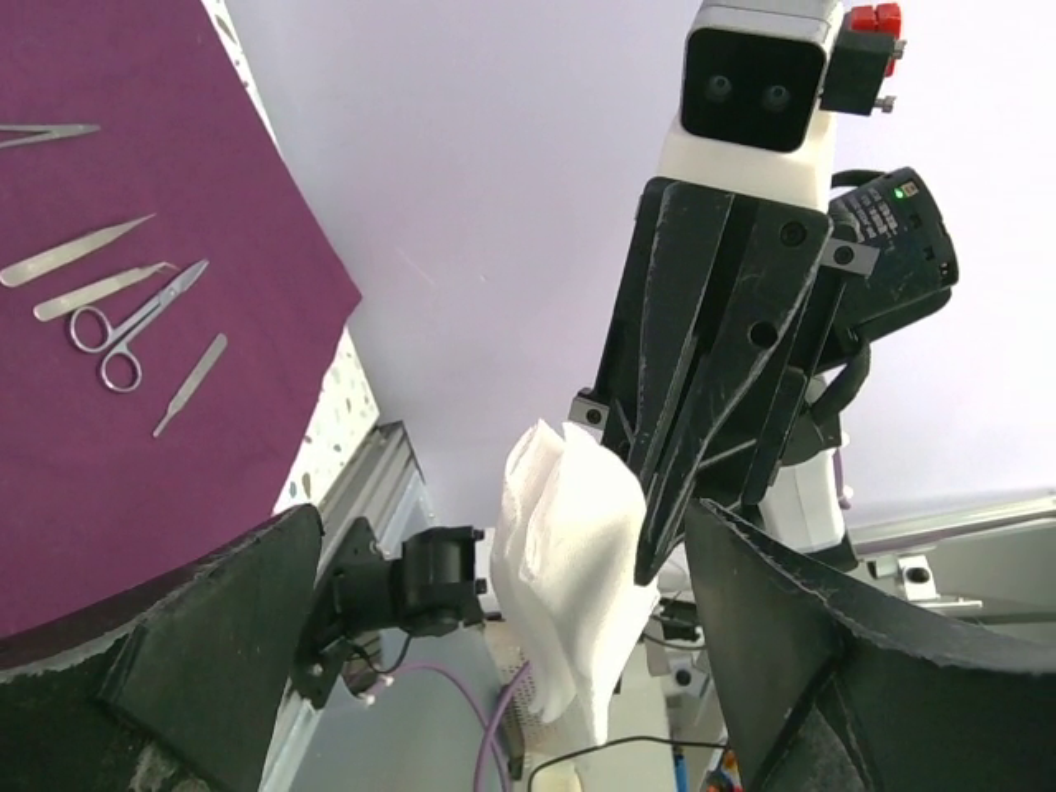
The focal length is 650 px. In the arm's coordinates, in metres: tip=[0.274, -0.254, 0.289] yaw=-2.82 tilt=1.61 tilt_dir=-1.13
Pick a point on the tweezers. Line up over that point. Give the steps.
Tweezers: at (38, 132)
Going straight down, the gripper lands at: (503, 507)
Gap right in the image ≈ -0.068 m
Gap up in the image ≈ 0.305 m
Image right, in the arm's axes = (cos(yaw), sin(yaw)) = (cos(-2.82), sin(-2.82)) = (-0.949, -0.316)
Image up, in the arm's axes = (-sin(yaw), cos(yaw)) = (0.316, -0.949)
Move = gap right * image right + gap up * image up = -0.068 * (-0.949, -0.316) + 0.305 * (0.316, -0.949) = (0.161, -0.268) m
Goal = tip + move = (0.274, -0.254) + (0.161, -0.268) = (0.435, -0.522) m
Distance to move = sqrt(0.161^2 + (-0.268)^2) = 0.313 m
Already lined up (within 0.02 m)? 0.313 >= 0.02, so no
